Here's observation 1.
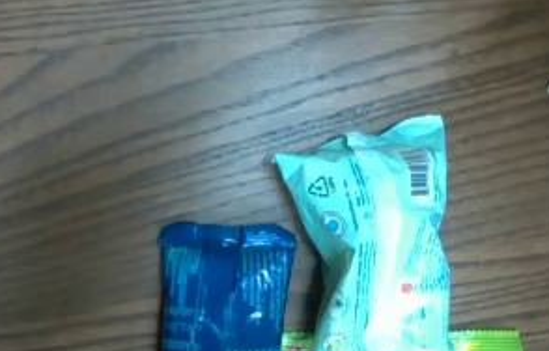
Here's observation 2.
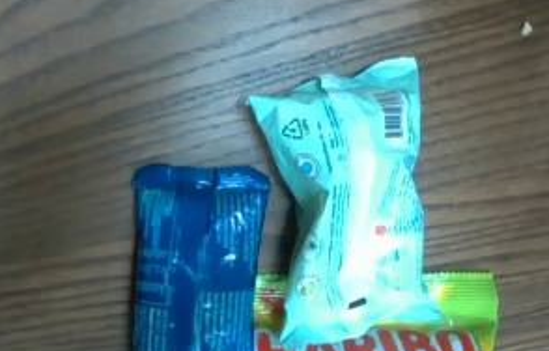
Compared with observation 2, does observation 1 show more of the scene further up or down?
Up
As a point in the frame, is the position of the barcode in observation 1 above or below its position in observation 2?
Below
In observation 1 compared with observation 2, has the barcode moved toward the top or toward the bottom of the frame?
Toward the bottom
